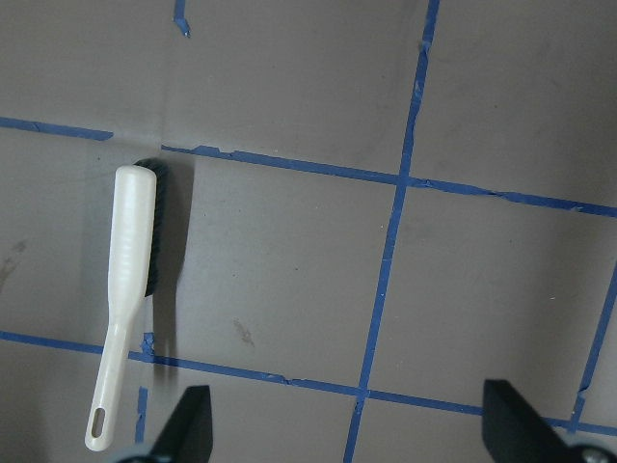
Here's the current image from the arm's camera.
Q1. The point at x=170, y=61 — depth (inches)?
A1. 17.6in

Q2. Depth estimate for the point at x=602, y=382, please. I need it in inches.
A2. 19.2in

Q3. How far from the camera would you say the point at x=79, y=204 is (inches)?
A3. 18.8in

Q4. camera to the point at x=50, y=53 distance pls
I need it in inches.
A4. 17.8in

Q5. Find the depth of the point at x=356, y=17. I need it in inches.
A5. 17.0in

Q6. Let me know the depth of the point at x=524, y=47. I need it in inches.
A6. 16.9in

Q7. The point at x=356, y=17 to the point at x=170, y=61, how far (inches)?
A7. 7.4in

